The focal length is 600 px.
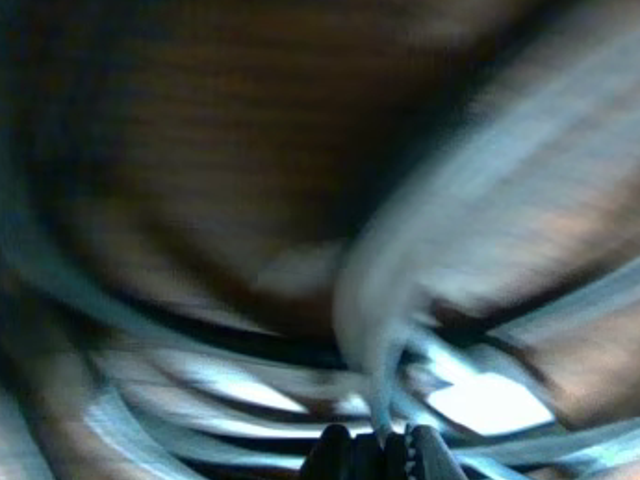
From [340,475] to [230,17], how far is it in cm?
5.6

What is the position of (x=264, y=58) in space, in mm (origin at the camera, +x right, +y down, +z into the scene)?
(-6, -21, 71)

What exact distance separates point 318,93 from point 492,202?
0.031 m

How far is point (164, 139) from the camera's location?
0.245 feet

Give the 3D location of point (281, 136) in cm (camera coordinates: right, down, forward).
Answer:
(-0.5, -1.3, 7.6)

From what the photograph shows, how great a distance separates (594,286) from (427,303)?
0.096ft

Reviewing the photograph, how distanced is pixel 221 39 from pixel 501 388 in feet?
0.245

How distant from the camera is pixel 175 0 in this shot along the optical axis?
0.219ft

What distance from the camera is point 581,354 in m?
0.104

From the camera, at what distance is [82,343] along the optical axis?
0.090 meters

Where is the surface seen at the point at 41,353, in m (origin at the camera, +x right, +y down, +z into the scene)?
(-0.039, 0.016, 0.090)

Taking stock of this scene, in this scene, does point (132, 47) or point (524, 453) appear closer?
point (132, 47)

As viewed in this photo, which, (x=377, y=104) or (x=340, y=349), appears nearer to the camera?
(x=377, y=104)

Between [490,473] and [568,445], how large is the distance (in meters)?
0.017

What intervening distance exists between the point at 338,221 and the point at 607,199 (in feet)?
0.137

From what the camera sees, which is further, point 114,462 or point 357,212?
point 114,462

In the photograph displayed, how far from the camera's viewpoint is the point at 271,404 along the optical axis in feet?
0.331

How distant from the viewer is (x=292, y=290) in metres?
0.088

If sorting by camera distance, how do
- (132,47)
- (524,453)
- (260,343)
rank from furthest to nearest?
(524,453) > (260,343) > (132,47)

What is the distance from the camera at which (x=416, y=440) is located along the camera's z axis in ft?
0.277

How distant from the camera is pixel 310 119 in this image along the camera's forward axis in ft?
0.246

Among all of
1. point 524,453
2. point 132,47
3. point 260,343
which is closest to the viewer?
point 132,47

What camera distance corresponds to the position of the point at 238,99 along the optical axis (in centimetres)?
7.3
